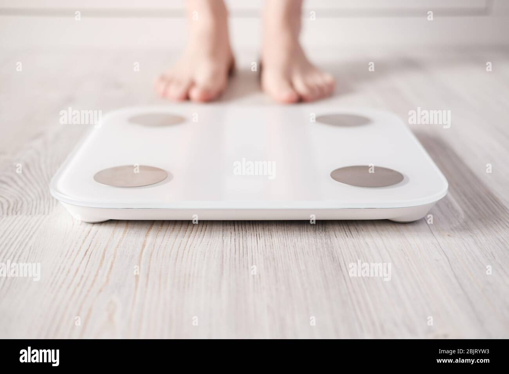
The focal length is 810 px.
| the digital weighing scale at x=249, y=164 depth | 65 centimeters |
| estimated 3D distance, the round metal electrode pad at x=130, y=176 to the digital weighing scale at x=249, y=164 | 10 centimeters |
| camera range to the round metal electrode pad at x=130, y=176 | 63 centimeters |
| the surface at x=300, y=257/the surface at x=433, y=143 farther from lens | the surface at x=433, y=143 |
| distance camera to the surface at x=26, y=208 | 64 centimeters |
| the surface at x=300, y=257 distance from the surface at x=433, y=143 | 25 centimeters |
